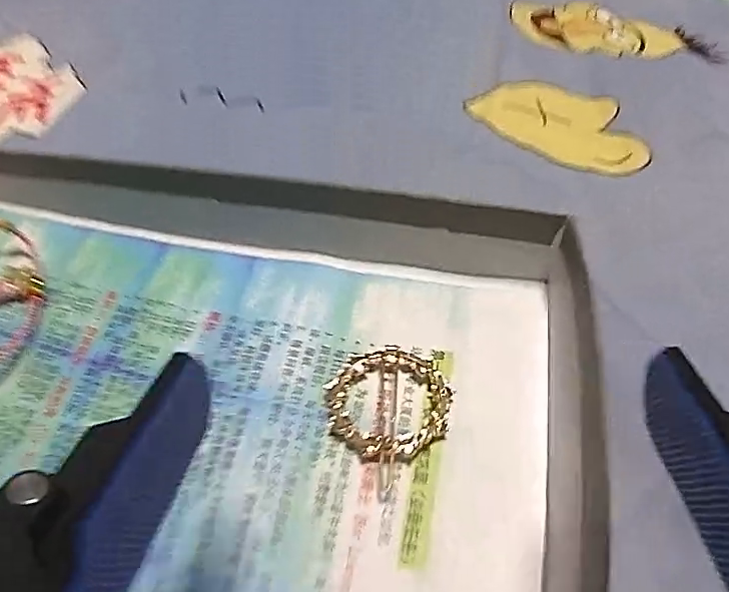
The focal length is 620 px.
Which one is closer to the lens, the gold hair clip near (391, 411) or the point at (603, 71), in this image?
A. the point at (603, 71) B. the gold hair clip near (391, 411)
B
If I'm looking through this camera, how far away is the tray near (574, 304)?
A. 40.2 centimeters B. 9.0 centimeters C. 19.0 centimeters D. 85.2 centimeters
C
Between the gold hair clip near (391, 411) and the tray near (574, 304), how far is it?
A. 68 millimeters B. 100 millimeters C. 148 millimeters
A
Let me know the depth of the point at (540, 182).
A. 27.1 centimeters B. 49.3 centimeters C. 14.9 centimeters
A
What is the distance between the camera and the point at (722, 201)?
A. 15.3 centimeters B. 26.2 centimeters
B
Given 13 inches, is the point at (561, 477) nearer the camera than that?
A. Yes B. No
A
